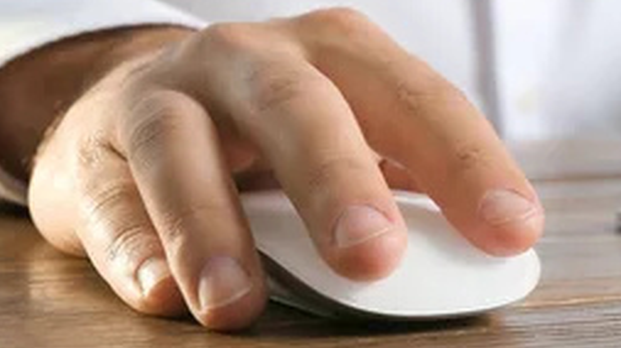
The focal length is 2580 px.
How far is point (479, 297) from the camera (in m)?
0.73
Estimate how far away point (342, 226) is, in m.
0.73
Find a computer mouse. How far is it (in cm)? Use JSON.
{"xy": [406, 287], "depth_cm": 72.9}
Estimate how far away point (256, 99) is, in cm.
77.9
